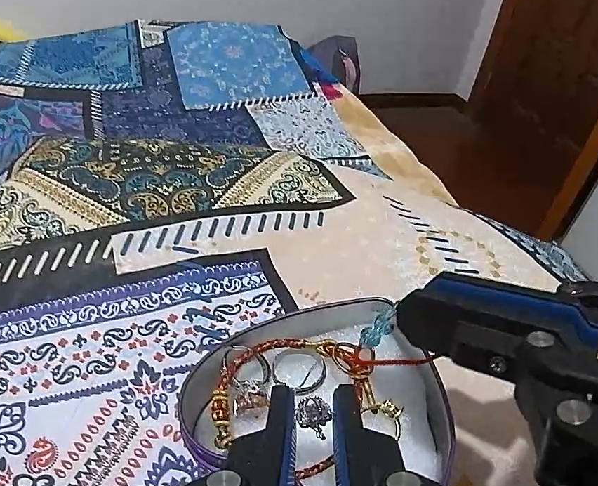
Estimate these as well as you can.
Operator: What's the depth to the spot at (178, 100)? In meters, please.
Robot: 0.56
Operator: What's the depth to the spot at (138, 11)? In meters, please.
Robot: 1.13
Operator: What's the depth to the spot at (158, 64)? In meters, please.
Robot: 0.59
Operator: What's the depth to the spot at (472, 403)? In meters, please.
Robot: 0.17
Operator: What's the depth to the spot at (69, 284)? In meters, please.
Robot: 0.20
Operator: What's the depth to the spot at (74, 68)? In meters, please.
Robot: 0.56
